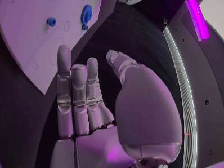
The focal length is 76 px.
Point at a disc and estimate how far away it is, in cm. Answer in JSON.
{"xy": [86, 12], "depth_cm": 20.9}
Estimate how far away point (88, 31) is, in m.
0.34
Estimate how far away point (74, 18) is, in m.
0.18
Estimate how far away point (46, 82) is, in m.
0.16
